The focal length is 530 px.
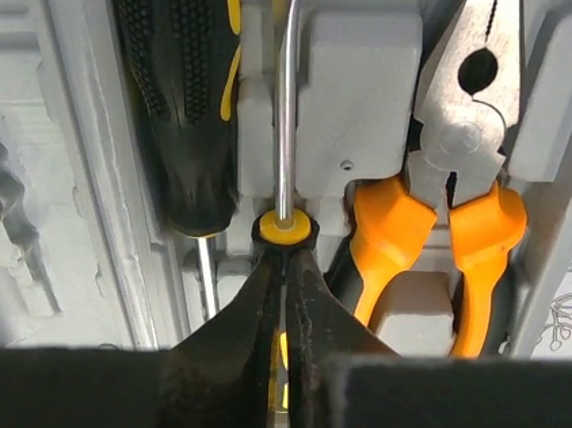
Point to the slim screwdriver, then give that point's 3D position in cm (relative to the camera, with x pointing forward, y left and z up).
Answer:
[282,225], at (13.0, 0.1, -0.3)

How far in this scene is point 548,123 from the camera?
115 millimetres

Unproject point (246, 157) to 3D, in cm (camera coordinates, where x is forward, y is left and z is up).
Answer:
(12.0, 0.9, 1.3)

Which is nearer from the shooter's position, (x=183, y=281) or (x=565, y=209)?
(x=565, y=209)

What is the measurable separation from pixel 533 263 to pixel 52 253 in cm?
13.2

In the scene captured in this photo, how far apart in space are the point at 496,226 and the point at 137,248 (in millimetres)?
88

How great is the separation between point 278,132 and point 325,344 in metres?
0.05

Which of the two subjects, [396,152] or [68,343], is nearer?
[396,152]

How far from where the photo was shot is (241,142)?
11.7cm

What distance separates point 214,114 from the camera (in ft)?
0.35

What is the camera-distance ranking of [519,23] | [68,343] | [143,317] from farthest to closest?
[68,343] > [143,317] > [519,23]

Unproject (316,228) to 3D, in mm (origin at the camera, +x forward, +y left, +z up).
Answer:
(134, -8, -3)

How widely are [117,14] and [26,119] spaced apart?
0.150ft

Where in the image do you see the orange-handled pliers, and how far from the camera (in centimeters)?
[456, 176], 11.9 centimeters

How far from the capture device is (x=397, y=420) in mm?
32

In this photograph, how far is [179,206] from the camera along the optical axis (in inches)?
4.84

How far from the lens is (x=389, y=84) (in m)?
0.10

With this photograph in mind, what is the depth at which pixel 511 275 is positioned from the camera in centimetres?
14.6

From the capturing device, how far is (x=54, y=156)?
0.428ft
